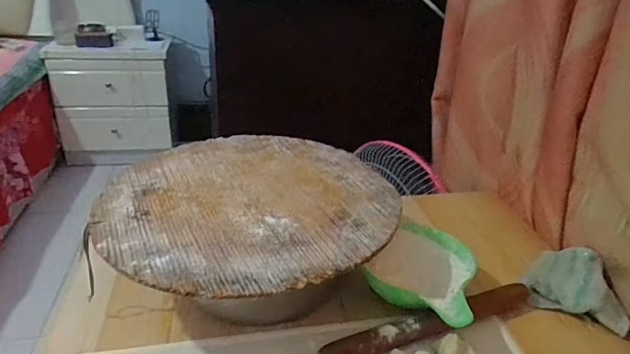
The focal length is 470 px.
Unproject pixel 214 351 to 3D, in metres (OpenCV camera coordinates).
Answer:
(-0.113, 0.196, 0.532)

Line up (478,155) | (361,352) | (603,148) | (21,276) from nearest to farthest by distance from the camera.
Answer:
(361,352), (603,148), (478,155), (21,276)

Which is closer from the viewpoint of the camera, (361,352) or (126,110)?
(361,352)

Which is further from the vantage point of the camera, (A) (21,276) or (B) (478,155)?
(A) (21,276)

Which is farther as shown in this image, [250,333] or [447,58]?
[447,58]

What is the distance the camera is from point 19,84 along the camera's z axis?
1.61 meters

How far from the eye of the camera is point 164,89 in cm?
193.4

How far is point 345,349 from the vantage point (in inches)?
20.29

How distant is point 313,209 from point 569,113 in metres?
0.38

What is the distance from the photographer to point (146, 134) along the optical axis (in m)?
2.02

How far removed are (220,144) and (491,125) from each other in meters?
0.48

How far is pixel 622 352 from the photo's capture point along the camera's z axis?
0.55 meters

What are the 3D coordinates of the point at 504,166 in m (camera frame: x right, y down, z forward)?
(0.333, -0.019, 0.831)

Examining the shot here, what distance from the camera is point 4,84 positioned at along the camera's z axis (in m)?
1.53

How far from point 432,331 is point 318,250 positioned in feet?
0.59

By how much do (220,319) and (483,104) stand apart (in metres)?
0.60

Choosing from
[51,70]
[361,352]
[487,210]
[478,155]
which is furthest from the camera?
[51,70]

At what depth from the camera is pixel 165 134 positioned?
6.682 feet

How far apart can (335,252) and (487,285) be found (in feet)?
0.90

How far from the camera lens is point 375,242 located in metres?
0.52

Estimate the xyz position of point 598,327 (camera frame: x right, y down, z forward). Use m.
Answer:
(0.351, 0.186, 0.585)

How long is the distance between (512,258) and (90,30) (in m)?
1.90

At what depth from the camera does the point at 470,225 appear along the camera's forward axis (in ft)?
2.65
